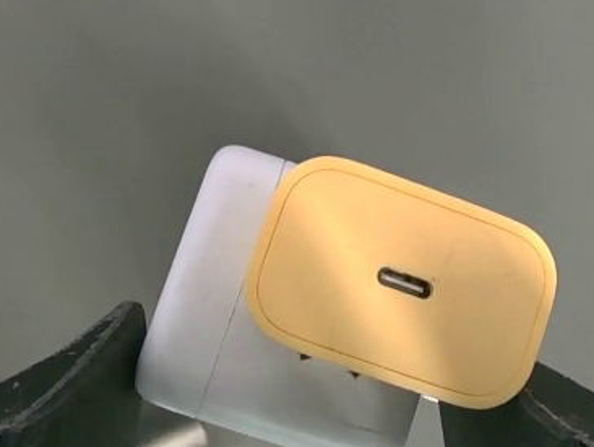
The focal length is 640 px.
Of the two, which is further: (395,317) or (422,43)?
(422,43)

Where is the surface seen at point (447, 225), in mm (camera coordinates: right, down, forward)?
(24, 0, 101)

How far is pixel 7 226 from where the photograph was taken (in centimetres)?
18.6

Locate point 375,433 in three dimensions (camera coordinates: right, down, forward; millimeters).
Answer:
(14, 38, 116)

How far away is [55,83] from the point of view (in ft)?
0.59

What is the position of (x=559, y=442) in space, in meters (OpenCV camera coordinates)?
(0.031, 0.026, 0.074)

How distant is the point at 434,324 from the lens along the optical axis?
0.10m

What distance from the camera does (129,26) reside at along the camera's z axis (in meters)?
0.18

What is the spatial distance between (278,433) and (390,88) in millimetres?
108

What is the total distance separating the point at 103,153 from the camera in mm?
184

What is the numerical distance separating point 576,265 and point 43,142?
0.540 feet

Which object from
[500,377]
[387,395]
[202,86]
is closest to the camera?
[500,377]

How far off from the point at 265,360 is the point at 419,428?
0.338 ft

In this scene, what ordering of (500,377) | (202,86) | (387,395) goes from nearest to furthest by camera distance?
(500,377) < (387,395) < (202,86)

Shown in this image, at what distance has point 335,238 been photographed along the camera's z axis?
10.3 cm

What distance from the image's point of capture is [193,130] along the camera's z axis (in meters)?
0.18

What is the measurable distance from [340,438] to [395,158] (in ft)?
0.31

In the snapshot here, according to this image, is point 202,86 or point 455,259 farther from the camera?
point 202,86

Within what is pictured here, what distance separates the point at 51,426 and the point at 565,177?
6.40 inches

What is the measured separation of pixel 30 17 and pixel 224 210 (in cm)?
9.6

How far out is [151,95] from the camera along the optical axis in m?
0.18

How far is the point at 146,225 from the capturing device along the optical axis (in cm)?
18.8

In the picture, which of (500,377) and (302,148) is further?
(302,148)
